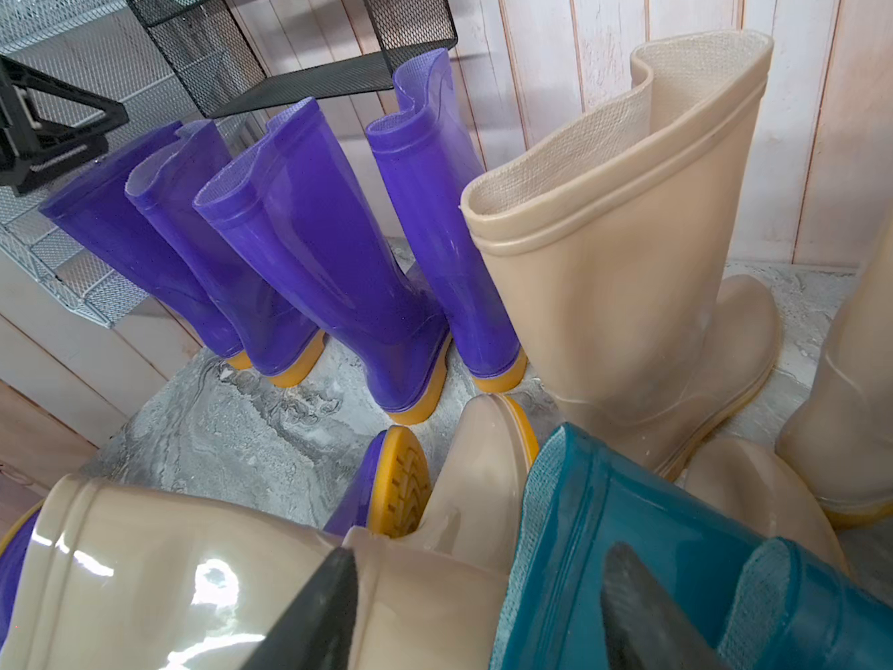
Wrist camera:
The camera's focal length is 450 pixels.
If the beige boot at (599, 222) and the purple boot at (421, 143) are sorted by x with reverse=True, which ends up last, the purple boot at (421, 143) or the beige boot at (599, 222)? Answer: the purple boot
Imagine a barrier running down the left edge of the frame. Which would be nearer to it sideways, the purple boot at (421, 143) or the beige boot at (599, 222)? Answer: the purple boot
